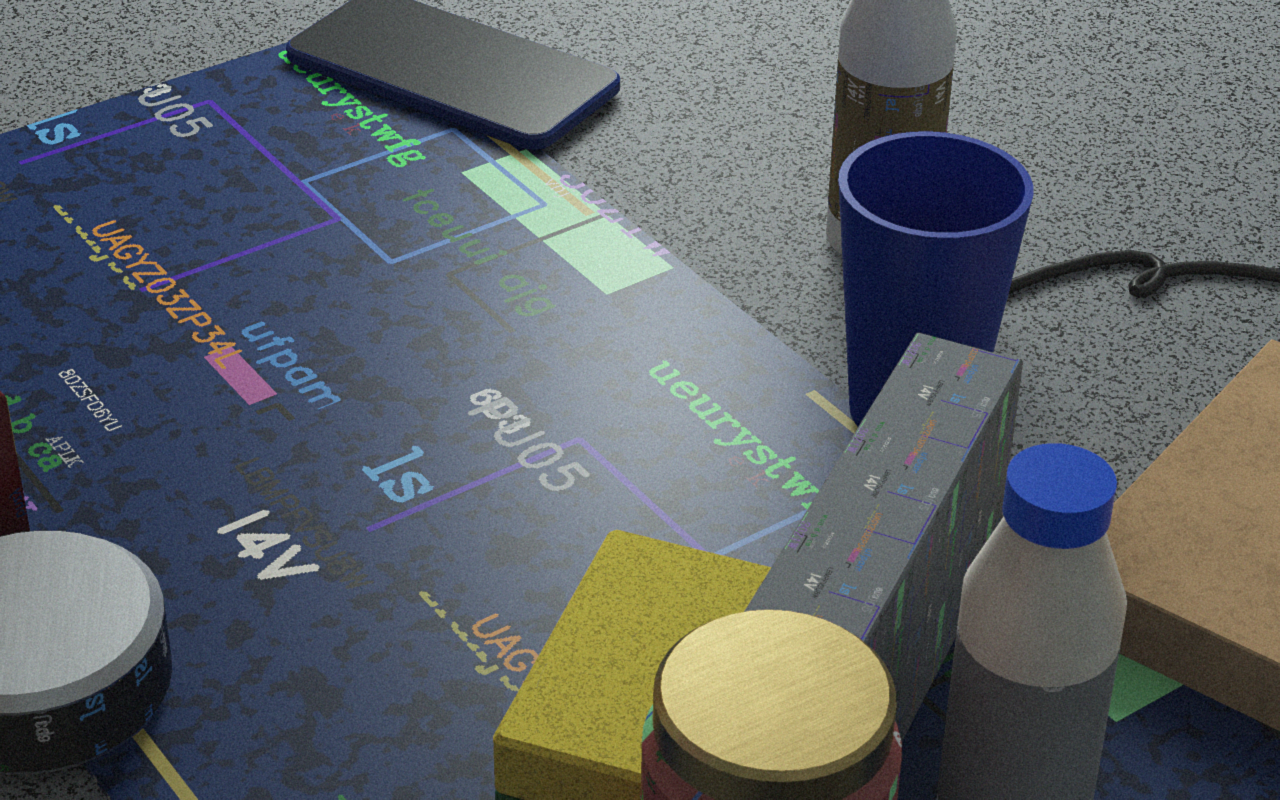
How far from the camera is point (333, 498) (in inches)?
35.79

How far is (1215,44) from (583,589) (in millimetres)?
508

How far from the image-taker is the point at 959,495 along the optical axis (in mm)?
796

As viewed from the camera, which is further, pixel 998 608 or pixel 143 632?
pixel 143 632

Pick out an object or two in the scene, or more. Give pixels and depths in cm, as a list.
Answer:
- phone (456, 69): 113.1 cm

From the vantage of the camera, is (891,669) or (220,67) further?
(220,67)

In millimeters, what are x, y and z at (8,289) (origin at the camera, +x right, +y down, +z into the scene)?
(-250, -44, 1008)

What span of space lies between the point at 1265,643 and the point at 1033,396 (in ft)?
0.584

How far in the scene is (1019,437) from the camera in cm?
94.7

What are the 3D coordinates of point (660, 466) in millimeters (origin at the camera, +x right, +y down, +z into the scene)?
(7, 24, 926)

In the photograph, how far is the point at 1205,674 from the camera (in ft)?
2.723

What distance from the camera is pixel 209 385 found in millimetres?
960

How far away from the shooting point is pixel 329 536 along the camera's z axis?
89.3cm

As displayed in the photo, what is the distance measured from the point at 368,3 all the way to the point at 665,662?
1.923 ft

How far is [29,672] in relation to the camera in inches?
30.98

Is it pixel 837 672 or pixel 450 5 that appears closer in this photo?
pixel 837 672

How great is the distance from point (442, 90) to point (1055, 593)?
498mm

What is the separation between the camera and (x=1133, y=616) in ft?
2.746
